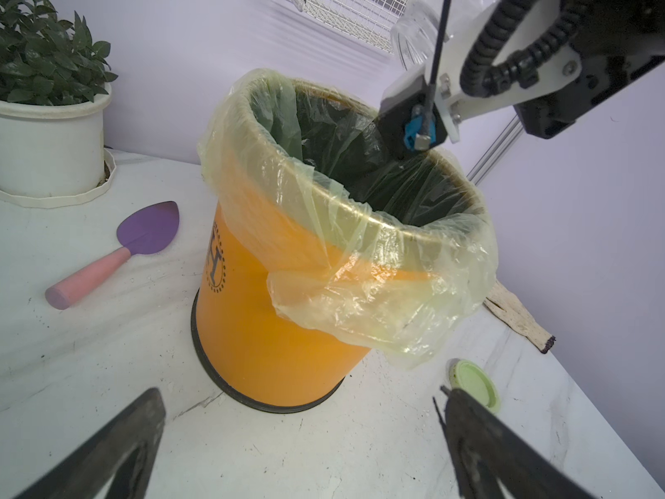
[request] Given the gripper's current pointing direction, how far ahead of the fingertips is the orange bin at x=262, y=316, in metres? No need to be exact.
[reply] The orange bin at x=262, y=316 lies ahead of the gripper tips, along the gripper axis, by 0.12 meters.
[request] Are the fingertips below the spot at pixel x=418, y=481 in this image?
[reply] No.
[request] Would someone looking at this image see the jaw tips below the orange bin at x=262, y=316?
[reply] Yes.
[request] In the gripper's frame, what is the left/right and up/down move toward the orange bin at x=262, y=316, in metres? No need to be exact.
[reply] To line the gripper up with the orange bin at x=262, y=316 in its own frame, it should move 0.04 meters left and 0.06 meters down.
